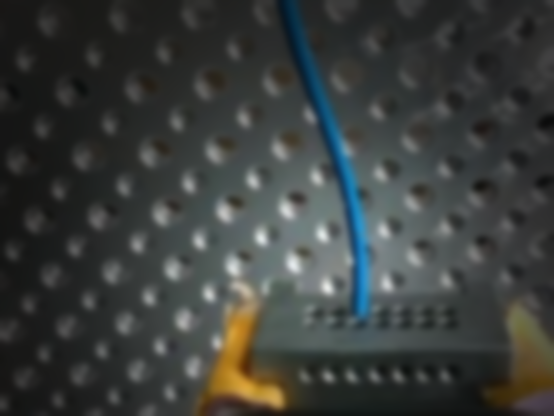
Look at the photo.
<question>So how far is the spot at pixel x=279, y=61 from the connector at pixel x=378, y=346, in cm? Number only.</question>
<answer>11.8</answer>
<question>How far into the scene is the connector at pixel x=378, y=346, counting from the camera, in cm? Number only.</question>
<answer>11.8</answer>
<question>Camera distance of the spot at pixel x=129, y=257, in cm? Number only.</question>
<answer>24.6</answer>
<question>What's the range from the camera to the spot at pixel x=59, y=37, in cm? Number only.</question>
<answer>21.8</answer>
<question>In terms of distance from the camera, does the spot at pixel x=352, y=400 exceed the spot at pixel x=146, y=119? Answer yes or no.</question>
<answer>No.</answer>
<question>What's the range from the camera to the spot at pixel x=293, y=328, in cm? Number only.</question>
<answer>12.5</answer>
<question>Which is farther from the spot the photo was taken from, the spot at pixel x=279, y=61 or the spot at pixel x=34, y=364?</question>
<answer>spot at pixel x=34, y=364</answer>
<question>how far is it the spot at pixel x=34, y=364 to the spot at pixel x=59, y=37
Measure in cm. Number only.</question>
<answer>11.6</answer>
